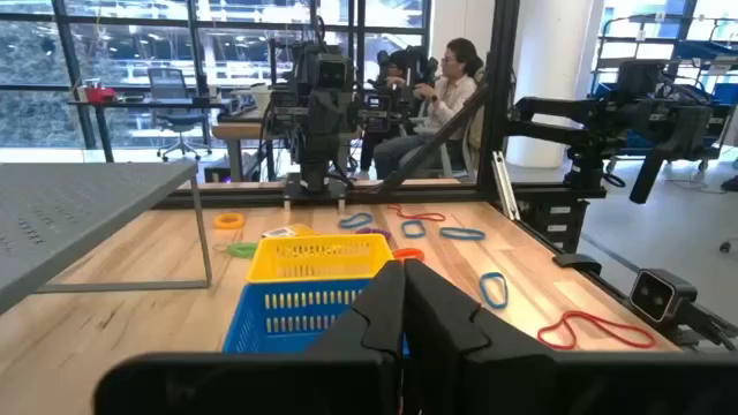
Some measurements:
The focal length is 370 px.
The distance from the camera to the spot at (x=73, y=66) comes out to 3.61 m.
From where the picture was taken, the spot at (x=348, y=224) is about 0.66 m away.
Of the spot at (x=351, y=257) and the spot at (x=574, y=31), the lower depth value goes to the spot at (x=351, y=257).
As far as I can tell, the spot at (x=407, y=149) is 2.50 m from the camera.
